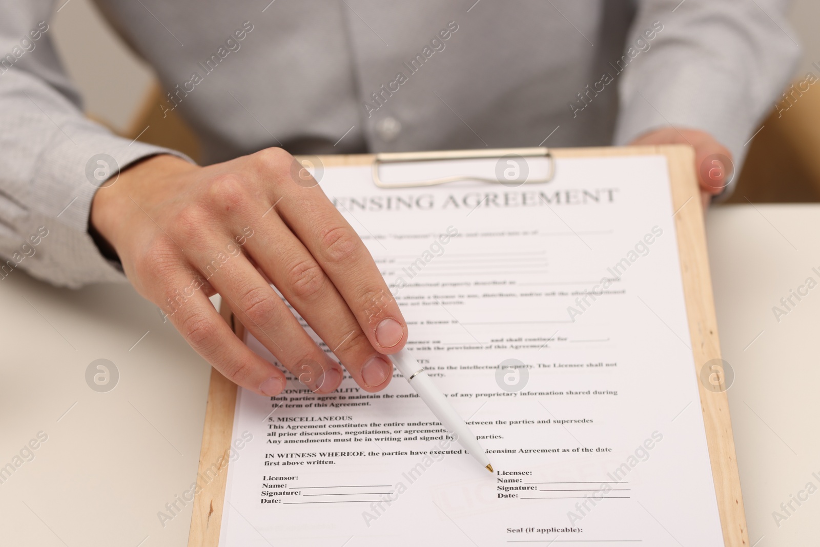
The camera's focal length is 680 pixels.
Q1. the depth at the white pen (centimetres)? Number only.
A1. 29.0

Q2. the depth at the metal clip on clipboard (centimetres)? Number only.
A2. 37.1

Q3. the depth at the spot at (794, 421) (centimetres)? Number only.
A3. 31.7

